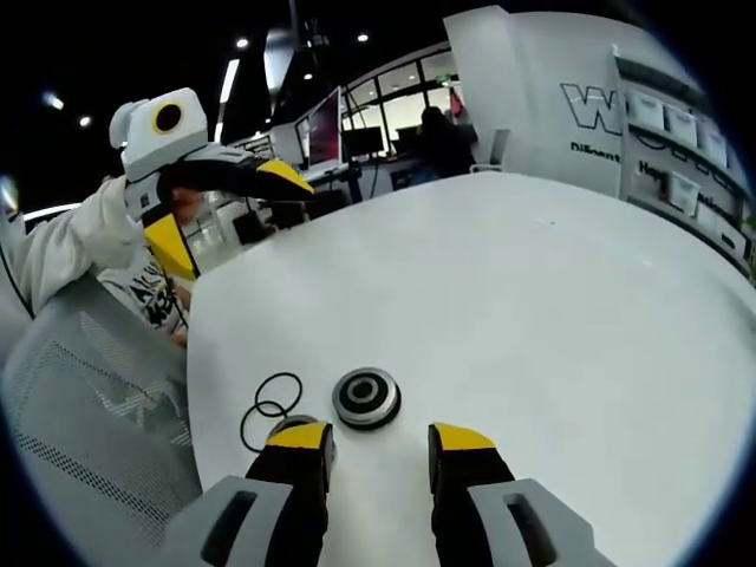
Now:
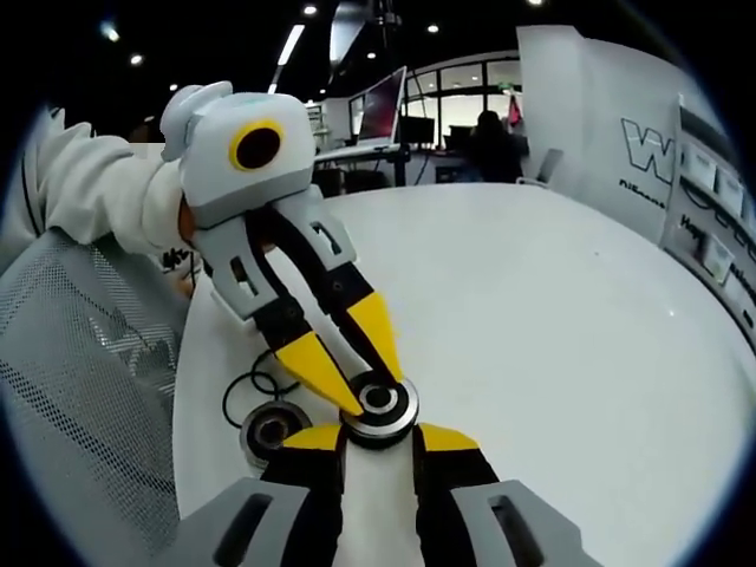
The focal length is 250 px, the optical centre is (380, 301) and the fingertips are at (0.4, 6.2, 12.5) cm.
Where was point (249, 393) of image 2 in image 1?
[261, 421]
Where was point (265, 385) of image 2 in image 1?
[271, 410]
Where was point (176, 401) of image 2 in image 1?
[195, 440]
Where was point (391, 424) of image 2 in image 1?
[376, 409]
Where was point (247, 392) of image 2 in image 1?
[258, 421]
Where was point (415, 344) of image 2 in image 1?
[393, 342]
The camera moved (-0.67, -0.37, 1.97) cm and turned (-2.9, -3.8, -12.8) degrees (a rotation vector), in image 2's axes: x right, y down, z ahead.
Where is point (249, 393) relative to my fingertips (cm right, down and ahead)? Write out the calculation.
Same point in image 1: (261, 421)
Lens distortion: too large to triangulate
Estimated depth ≈ 14.4 cm
Right of the camera ≈ -8.8 cm
Down from the camera ≈ 6.3 cm
Offset = (right, down, depth) - fingertips = (-8.8, 6.3, 14.4) - (0.4, 6.2, 12.5) = (-9.2, 0.1, 1.9) cm
Between the fingers? no
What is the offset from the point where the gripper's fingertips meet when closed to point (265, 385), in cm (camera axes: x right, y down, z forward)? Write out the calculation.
Same point in image 1: (271, 410)
Lens distortion: too large to triangulate
Estimated depth ≈ 15.0 cm
Right of the camera ≈ -7.8 cm
Down from the camera ≈ 5.7 cm
Offset = (right, down, depth) - fingertips = (-7.8, 5.7, 15.0) - (0.4, 6.2, 12.5) = (-8.2, -0.5, 2.5) cm
Between the fingers? no
